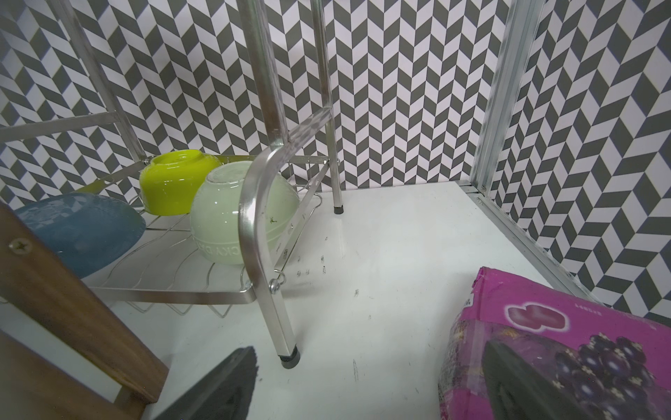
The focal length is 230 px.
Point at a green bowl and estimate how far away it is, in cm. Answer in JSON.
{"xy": [175, 172], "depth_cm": 28.7}
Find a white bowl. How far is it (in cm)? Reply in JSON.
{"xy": [217, 196], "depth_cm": 20.8}
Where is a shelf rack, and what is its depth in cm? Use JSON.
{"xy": [262, 260], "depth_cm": 14.6}
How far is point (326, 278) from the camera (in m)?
0.280
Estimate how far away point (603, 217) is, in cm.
29.2
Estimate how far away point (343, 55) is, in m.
0.375
